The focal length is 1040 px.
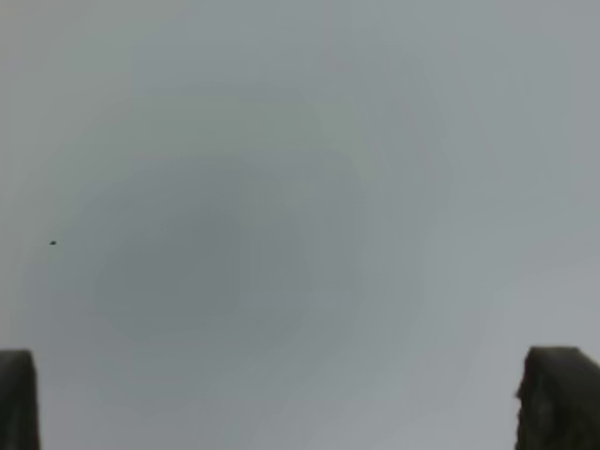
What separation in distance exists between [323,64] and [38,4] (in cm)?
16.5

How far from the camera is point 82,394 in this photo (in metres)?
0.409

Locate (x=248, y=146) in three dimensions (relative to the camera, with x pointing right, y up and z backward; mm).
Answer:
(-24, 37, -489)

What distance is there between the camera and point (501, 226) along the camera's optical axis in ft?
1.493

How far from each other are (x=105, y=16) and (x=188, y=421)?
0.250 metres

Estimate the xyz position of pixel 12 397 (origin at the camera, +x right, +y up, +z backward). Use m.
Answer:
(-0.029, -0.017, -0.106)

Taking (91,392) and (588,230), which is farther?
(588,230)

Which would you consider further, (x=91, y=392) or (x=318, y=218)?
(x=318, y=218)

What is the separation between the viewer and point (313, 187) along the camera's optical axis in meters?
0.472

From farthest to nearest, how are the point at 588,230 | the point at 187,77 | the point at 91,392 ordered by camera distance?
1. the point at 187,77
2. the point at 588,230
3. the point at 91,392

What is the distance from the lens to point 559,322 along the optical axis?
16.70 inches

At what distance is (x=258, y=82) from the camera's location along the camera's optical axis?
20.36 inches

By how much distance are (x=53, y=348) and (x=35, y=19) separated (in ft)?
0.694

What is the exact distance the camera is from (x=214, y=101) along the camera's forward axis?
0.509 metres

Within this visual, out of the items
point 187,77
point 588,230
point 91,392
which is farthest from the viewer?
point 187,77

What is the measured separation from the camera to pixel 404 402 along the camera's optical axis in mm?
403

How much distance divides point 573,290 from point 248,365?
0.444ft

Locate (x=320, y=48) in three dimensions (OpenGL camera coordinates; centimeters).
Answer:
(1.1, 9.1, -53.2)

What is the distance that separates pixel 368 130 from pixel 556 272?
0.111 m

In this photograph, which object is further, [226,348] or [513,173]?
[513,173]

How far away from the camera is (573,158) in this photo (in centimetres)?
47.9

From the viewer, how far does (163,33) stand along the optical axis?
54.3 cm
